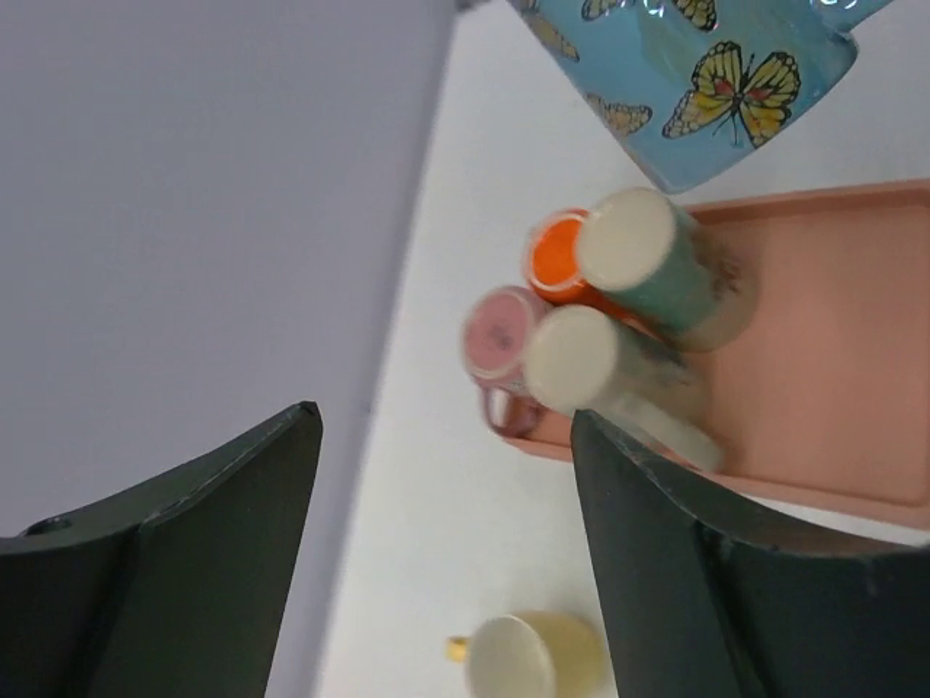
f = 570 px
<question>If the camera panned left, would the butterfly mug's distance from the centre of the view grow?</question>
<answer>yes</answer>
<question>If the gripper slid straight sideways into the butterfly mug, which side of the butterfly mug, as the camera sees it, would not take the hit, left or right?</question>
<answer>right</answer>
